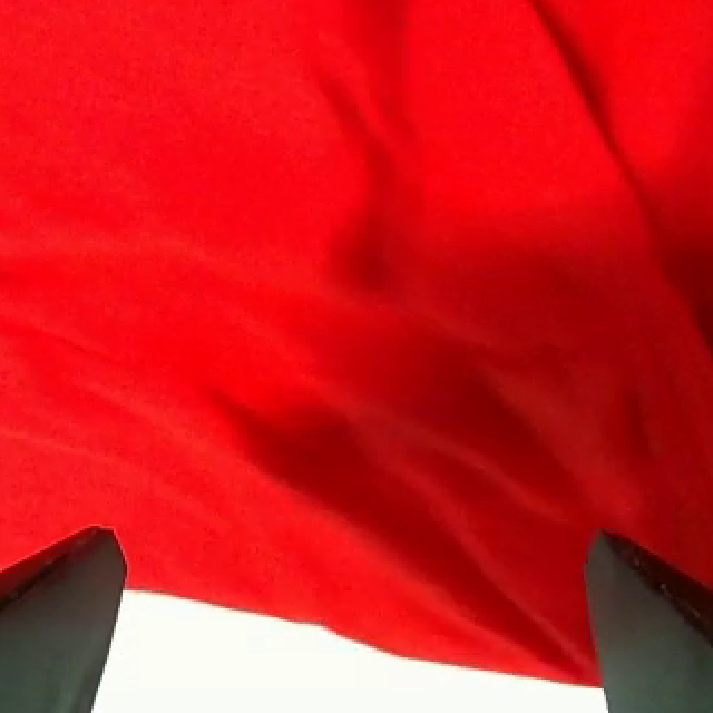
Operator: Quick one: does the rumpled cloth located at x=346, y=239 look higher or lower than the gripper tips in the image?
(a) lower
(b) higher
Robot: b
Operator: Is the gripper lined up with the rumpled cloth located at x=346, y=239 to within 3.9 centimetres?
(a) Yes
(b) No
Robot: a
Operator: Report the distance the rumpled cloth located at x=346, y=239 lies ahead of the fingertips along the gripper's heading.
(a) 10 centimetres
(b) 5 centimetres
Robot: b
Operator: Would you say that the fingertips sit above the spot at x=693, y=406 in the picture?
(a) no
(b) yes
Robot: a
